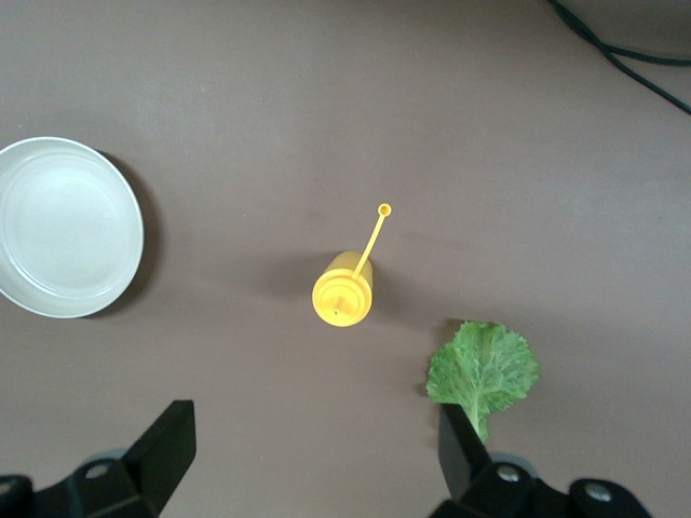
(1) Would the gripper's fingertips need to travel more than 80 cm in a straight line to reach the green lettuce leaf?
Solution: No
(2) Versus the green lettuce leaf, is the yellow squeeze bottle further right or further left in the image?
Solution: left
